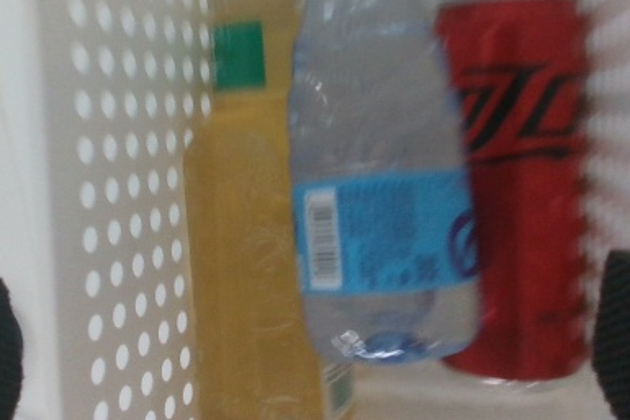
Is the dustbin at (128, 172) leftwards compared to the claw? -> yes
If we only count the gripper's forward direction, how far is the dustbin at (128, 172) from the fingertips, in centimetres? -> The dustbin at (128, 172) is 14.9 centimetres ahead.
